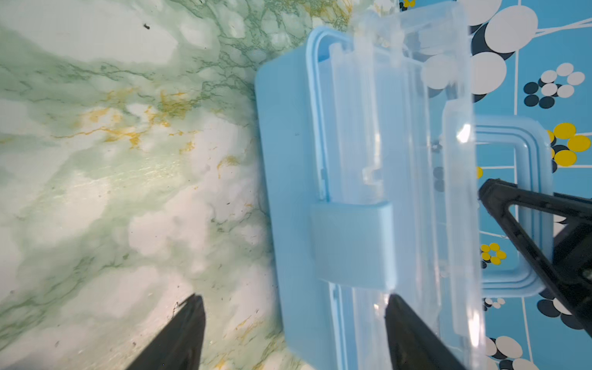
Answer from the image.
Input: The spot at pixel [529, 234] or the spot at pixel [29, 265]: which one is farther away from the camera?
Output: Farther: the spot at pixel [529, 234]
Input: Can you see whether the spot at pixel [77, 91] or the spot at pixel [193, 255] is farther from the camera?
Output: The spot at pixel [193, 255], I'd say.
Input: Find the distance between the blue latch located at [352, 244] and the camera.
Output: 0.163 m or so.
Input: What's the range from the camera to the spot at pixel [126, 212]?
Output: It's roughly 0.161 m from the lens.
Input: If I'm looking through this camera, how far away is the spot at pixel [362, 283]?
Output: That's 0.166 m.
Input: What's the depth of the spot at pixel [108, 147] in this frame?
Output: Roughly 0.152 m.
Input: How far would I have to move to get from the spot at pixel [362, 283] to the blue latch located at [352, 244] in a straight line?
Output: That's roughly 0.024 m.
